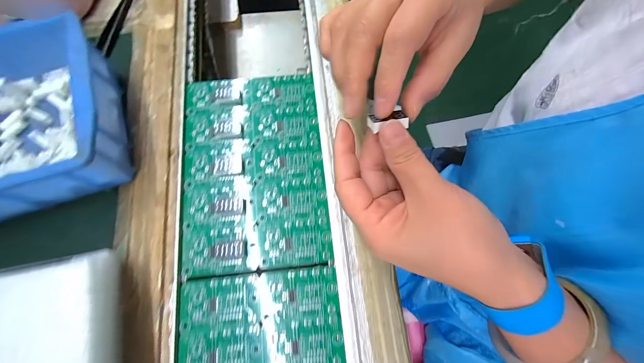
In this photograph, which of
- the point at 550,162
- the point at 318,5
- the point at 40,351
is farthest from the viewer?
the point at 318,5

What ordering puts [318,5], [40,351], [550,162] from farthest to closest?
1. [318,5]
2. [550,162]
3. [40,351]

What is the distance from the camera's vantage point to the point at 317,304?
0.722 ft

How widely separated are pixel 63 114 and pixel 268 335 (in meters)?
0.25

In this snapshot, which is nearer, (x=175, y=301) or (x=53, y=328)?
(x=53, y=328)

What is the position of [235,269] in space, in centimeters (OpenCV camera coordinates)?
(-7.1, 7.1, 22.6)

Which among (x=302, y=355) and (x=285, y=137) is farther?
(x=285, y=137)

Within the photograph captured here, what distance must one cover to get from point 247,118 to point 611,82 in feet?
0.89

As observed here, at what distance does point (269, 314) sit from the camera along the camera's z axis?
0.710 ft

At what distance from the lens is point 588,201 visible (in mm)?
183

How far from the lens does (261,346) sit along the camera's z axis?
0.690 feet

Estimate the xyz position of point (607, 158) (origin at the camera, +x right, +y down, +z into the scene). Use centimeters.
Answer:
(17.9, -1.4, 17.4)

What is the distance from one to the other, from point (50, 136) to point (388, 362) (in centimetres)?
32.3

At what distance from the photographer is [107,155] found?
20.5cm

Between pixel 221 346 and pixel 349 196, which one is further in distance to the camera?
pixel 221 346

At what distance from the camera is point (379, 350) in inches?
7.97

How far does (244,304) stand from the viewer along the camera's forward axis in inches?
8.61

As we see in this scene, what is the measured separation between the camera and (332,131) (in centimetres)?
25.4

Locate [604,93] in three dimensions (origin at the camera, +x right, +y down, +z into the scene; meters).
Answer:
(0.180, -0.056, 0.177)

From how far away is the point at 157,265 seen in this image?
0.22m

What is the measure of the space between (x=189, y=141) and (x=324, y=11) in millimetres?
193

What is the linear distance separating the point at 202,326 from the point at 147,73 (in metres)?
0.23

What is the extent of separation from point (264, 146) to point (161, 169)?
0.295ft
